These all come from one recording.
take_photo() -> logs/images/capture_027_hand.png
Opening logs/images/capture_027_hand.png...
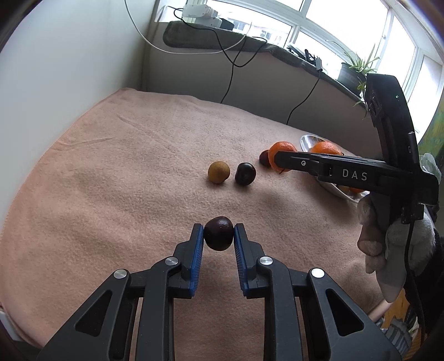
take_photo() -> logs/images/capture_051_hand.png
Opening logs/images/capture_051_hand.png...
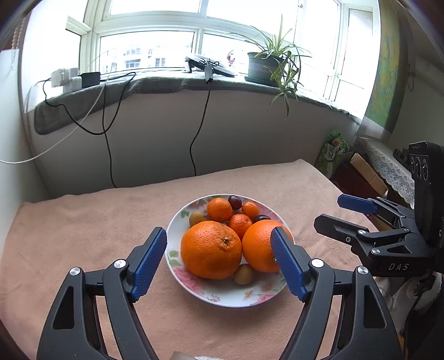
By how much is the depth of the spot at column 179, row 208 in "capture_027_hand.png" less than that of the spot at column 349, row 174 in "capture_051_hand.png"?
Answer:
50.4 centimeters
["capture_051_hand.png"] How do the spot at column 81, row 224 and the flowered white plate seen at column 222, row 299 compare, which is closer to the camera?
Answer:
the flowered white plate seen at column 222, row 299
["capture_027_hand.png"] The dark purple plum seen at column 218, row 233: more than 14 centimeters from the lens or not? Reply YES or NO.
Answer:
NO
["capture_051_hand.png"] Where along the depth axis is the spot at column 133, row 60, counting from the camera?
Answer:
79.2 centimeters
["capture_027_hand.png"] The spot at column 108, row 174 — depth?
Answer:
15.8 centimeters
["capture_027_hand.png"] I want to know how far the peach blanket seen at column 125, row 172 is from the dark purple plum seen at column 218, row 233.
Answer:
12.5 centimeters
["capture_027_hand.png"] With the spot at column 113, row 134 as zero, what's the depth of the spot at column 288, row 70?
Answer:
19.5 centimeters
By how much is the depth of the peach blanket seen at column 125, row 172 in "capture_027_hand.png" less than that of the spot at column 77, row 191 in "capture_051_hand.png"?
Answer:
21.1 centimeters
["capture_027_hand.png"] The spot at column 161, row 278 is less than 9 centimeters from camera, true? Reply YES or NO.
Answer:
YES
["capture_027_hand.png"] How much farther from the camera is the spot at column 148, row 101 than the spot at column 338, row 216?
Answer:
8.1 centimeters
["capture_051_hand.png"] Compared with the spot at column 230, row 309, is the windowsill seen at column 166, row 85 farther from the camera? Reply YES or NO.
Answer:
YES
